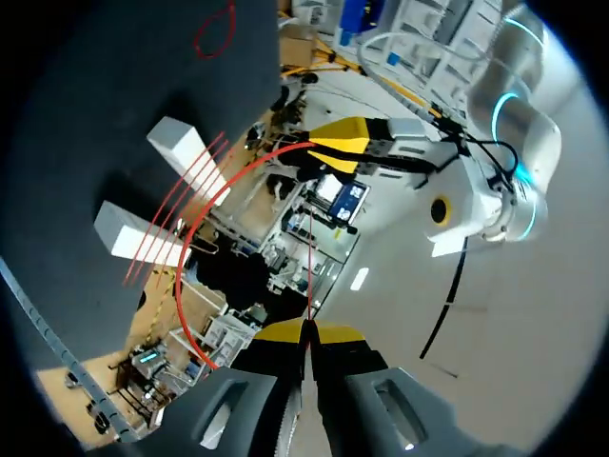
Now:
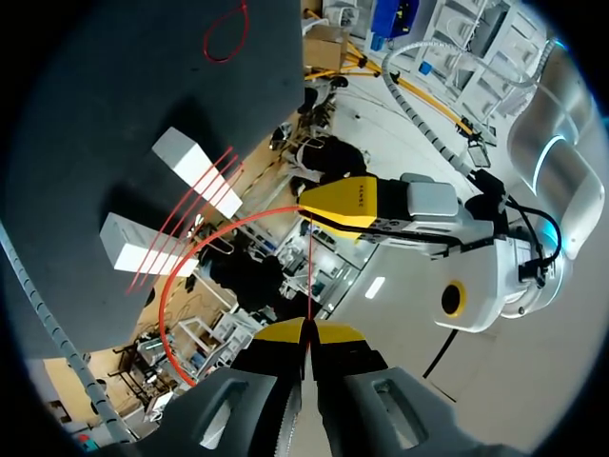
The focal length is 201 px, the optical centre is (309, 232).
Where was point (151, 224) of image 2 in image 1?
[144, 214]
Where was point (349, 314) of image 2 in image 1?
[336, 309]
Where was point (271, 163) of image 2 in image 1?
[247, 163]
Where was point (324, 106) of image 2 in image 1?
[296, 103]
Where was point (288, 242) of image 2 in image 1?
[271, 238]
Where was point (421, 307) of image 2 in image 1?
[407, 290]
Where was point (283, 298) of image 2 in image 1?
[272, 293]
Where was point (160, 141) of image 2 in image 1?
[154, 130]
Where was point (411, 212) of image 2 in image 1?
[393, 135]
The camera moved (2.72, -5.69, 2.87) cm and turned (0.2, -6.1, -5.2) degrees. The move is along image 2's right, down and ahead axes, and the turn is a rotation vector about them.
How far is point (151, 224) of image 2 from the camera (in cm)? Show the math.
Match in image 1: (144, 214)
Lens distortion: too large to triangulate
Depth by eye ~ 39.2 cm
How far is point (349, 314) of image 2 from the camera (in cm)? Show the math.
Match in image 1: (336, 309)
Lens distortion: too large to triangulate
Depth by eye ~ 491.2 cm
